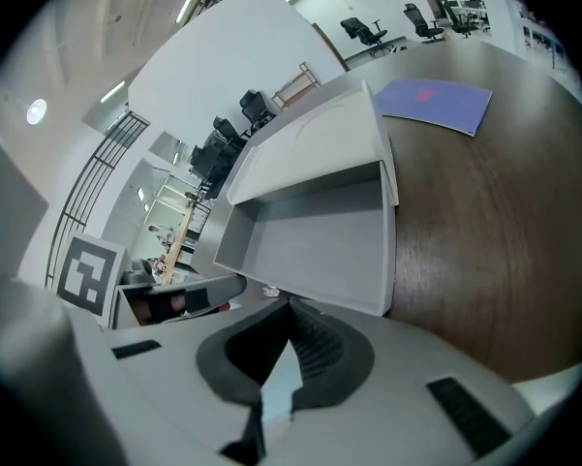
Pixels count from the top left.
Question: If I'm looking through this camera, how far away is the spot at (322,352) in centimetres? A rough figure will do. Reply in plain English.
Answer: 7 centimetres from the camera.

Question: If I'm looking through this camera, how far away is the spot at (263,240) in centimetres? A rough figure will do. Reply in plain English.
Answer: 24 centimetres from the camera.

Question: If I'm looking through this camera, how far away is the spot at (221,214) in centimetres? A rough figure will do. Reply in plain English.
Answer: 51 centimetres from the camera.

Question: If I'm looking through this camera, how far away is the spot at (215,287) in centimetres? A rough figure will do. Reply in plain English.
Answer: 14 centimetres from the camera.

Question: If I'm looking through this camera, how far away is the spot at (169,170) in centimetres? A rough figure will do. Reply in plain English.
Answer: 281 centimetres from the camera.

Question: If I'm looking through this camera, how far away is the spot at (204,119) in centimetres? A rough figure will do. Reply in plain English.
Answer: 237 centimetres from the camera.

